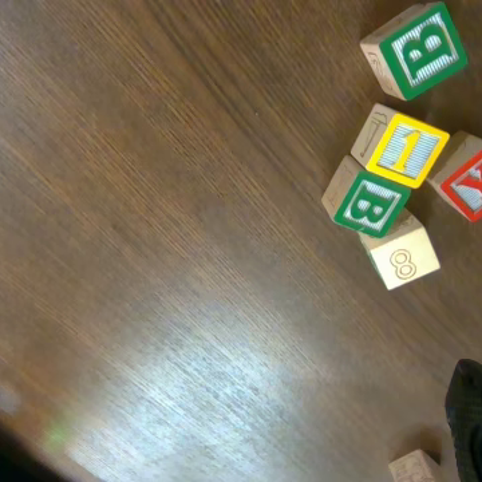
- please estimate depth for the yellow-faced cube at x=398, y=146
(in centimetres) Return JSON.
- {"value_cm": 20.8}
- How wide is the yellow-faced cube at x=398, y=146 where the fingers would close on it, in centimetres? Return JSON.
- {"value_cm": 3.7}
